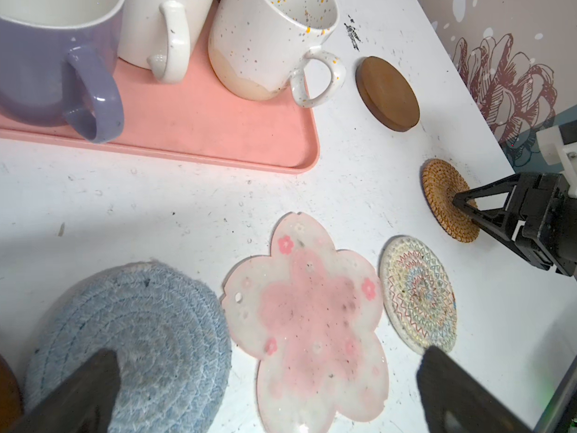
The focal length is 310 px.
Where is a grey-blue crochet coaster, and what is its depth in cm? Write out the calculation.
Position in the image: (139, 309)
Edges: (62, 307), (212, 420)
Span in pixels = √((212 − 62)² + (420 − 307)²) = 188 px
Physical span ≈ 10.5 cm
Distance = focal length × physical span ÷ span in pixels = 310 × 10.5 ÷ 188 = 17.3 cm
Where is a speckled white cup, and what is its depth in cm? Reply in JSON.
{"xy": [275, 21], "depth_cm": 22.2}
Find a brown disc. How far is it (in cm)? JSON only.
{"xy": [443, 181], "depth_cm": 41.4}
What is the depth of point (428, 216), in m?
0.38
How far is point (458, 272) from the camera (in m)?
0.36
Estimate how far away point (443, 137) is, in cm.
47.4
